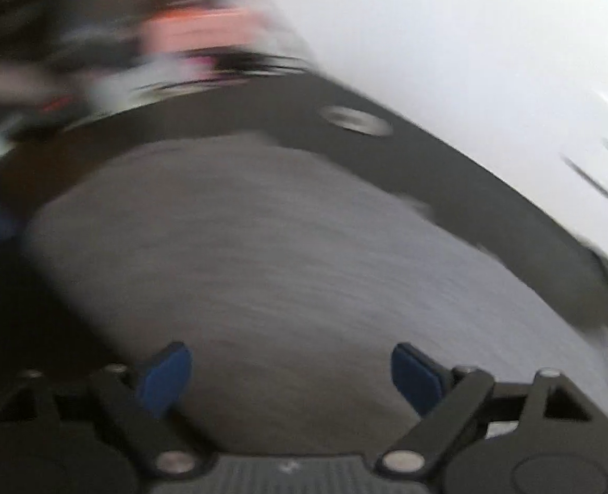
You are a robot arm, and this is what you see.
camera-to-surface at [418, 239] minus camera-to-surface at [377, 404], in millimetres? Around 84 millimeters deeper.
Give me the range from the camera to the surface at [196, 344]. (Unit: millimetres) The camera is 189 millimeters from the surface at [196, 344].
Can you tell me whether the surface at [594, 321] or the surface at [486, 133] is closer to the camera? The surface at [594, 321].
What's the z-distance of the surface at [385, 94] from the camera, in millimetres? The surface at [385, 94] sits about 479 millimeters away.
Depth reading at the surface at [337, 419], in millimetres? 174 millimeters, roughly.
